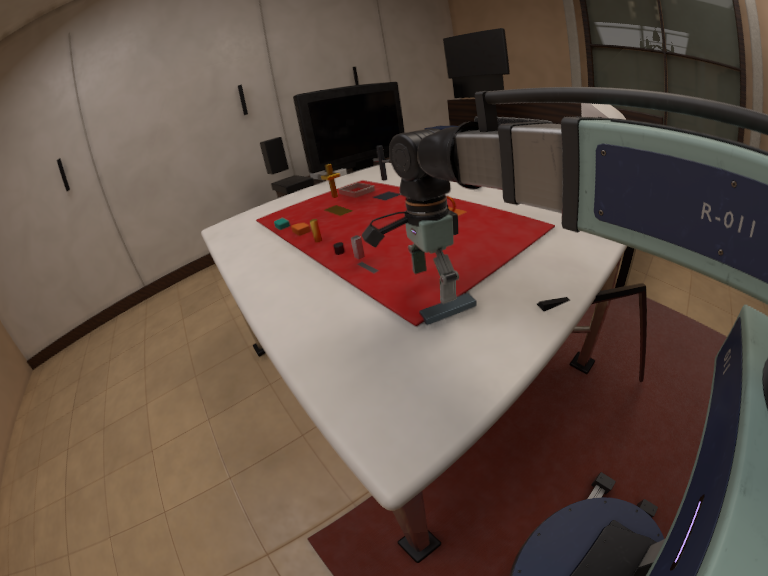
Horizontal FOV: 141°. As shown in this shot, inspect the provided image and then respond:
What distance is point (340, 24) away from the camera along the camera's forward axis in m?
2.463

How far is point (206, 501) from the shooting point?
0.873 meters

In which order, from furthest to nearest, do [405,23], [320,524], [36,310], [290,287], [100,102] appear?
[405,23] > [36,310] > [100,102] > [320,524] > [290,287]

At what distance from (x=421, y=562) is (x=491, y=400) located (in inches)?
28.54

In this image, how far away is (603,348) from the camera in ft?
3.960

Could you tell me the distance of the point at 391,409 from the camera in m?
0.384

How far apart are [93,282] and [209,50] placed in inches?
91.44

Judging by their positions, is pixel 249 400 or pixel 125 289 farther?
pixel 125 289

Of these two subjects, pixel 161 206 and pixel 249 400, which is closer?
pixel 249 400

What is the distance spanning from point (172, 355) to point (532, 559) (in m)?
2.065

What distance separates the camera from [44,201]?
56.18 inches

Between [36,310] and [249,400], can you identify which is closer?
[249,400]

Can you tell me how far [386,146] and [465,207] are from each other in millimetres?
1843

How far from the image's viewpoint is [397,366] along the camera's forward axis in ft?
1.463

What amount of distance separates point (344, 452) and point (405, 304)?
0.287m

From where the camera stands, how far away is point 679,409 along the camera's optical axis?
0.818 metres

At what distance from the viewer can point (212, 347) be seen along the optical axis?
1668 millimetres

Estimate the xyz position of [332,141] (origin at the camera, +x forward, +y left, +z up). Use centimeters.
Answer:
(215.8, 38.8, 110.4)

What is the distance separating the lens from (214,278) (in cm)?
244.8

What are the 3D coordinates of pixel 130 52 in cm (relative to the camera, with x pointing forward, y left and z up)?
(144.4, 211.6, 196.6)

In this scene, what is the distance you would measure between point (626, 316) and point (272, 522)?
1.892m

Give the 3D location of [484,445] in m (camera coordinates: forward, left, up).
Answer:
(0.973, -0.357, -0.559)

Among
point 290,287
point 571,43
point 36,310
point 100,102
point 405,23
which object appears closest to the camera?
point 290,287
